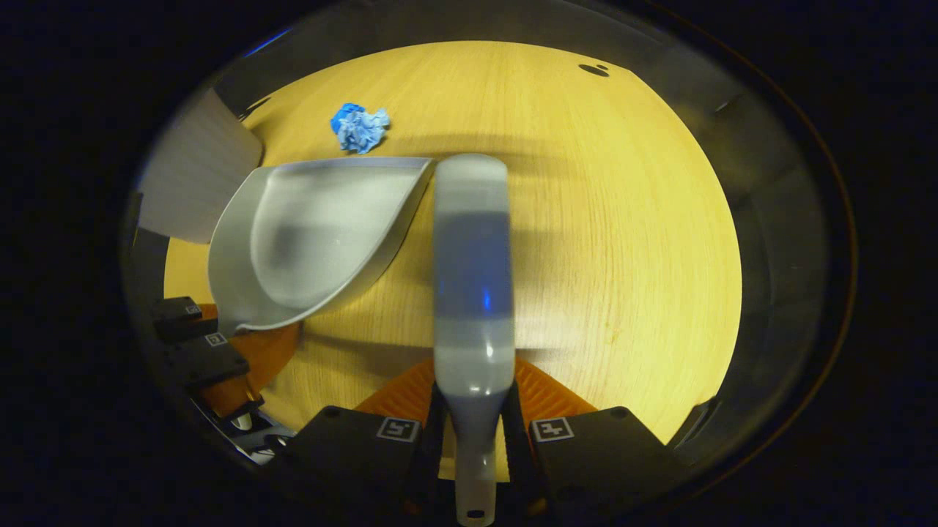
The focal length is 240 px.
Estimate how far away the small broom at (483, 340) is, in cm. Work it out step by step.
Real size ≈ 3.5 cm
Edges: (434, 341), (513, 340)
Apparent size = sqrt((513 - 434)^2 + (341 - 340)^2) = 79 px
Distance = focal length * real size / apparent size = 240 * 3.5 / 79 = 10.6 cm
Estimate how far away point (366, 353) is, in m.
0.16
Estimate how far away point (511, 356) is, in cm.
10.4
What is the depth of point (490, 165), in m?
0.10
